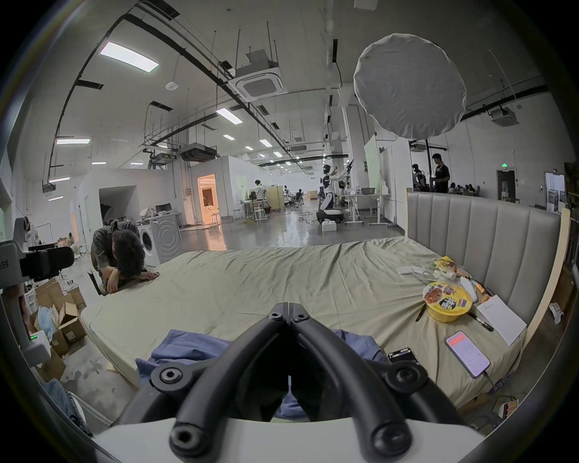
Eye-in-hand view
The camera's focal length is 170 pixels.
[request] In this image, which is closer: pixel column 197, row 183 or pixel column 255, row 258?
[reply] pixel column 255, row 258
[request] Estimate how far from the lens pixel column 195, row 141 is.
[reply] 6158 millimetres
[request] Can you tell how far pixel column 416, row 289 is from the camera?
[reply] 529 millimetres
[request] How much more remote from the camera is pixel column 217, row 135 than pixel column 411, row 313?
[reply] 6360 millimetres
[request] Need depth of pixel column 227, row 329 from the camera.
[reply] 477 millimetres
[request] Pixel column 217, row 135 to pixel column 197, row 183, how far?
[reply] 2497 millimetres
